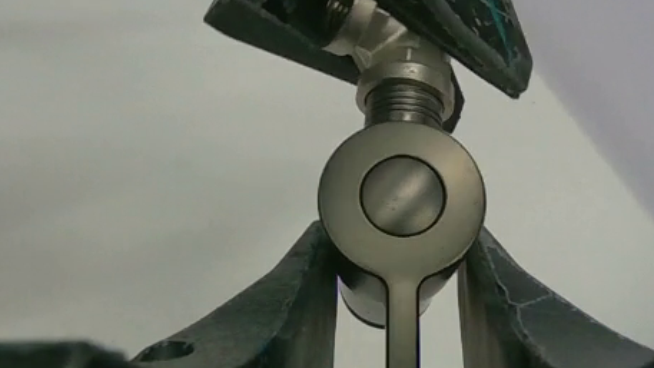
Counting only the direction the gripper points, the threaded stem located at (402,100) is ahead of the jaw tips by 0.026 m.
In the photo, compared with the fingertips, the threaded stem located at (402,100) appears higher.
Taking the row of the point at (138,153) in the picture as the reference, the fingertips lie below it.
